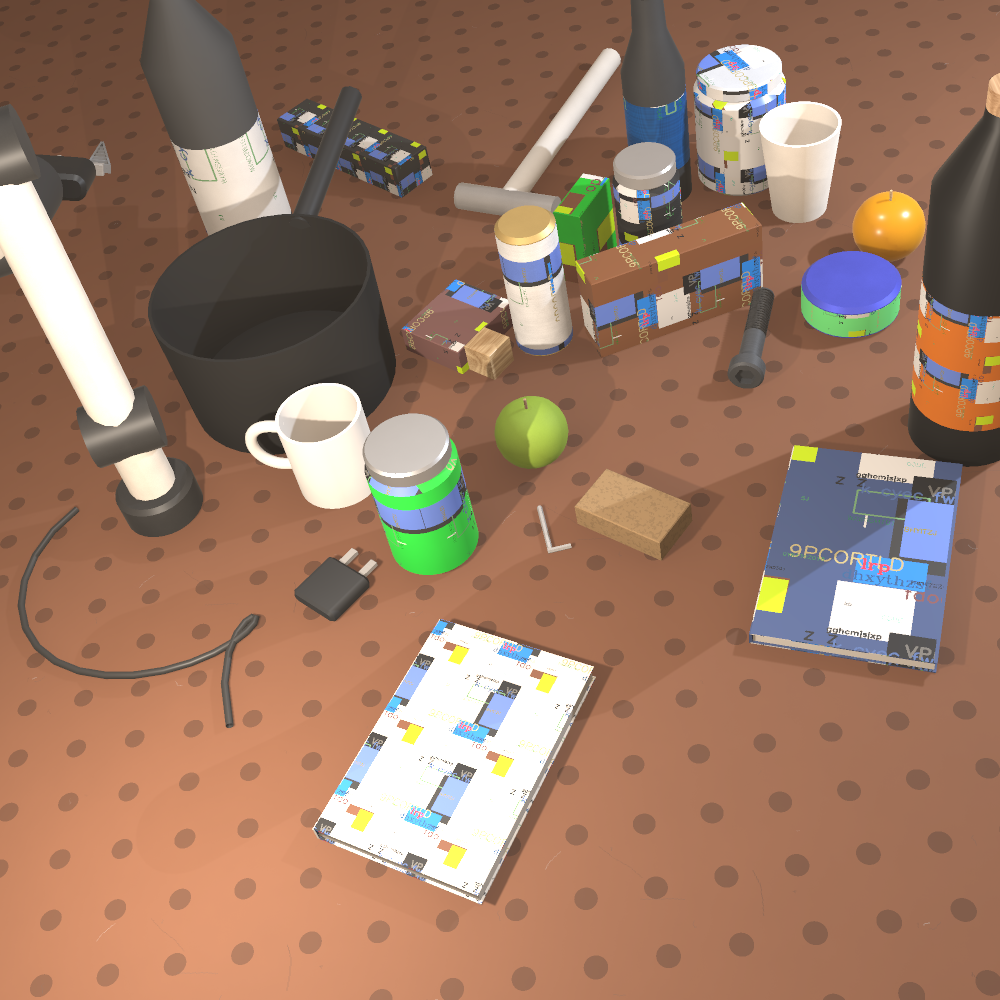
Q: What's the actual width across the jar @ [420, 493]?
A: 7.0 centimetres.
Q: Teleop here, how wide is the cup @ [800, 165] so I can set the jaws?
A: 6.5 centimetres.
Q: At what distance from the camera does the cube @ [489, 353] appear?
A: 117.0 centimetres.
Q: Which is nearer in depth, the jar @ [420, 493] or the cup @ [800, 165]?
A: The jar.
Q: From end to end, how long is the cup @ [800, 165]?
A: 11.1 centimetres.
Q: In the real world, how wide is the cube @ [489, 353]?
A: 4.4 centimetres.
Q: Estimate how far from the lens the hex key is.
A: 105.1 centimetres.
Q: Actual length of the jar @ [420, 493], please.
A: 13.0 centimetres.
